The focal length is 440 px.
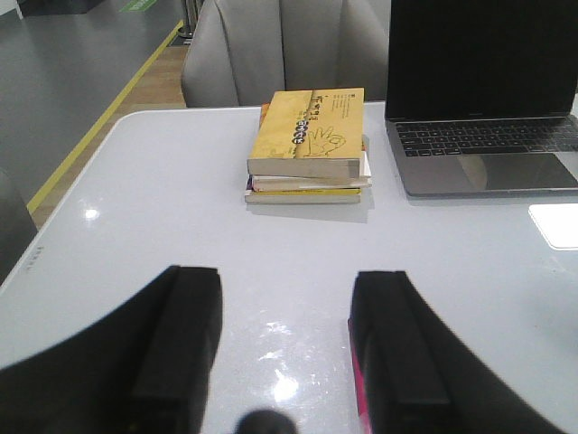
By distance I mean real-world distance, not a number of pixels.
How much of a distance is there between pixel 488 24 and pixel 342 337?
52.4cm

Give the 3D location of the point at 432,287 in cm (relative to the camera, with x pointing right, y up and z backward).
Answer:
(14.8, -9.5, -46.3)

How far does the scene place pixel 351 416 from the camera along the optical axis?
0.361m

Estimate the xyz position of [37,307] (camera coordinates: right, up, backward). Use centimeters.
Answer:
(-26.4, -11.6, -46.8)

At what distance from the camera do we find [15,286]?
49.4 centimetres

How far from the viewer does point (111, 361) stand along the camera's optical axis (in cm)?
7.2

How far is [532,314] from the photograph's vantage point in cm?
43.1

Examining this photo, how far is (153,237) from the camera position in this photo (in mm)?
548

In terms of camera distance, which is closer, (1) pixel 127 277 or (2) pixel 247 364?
(2) pixel 247 364

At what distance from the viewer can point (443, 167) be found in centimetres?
62.2

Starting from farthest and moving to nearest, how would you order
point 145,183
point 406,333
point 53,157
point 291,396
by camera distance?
point 53,157 → point 145,183 → point 291,396 → point 406,333

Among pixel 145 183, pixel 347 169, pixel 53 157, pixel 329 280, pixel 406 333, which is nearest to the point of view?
pixel 406 333

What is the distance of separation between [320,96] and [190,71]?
38.6cm

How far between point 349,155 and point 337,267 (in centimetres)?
14.3

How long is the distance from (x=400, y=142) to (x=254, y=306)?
1.193 ft

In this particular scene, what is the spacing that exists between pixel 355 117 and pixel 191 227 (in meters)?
0.270

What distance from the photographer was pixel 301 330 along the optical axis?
0.429m

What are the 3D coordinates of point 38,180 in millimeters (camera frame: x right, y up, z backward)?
(-1146, 75, -2037)

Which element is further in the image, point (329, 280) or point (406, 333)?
point (329, 280)

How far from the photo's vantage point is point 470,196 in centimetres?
57.8

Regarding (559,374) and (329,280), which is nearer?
(559,374)

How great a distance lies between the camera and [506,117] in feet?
2.391

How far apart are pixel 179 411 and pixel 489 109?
762mm
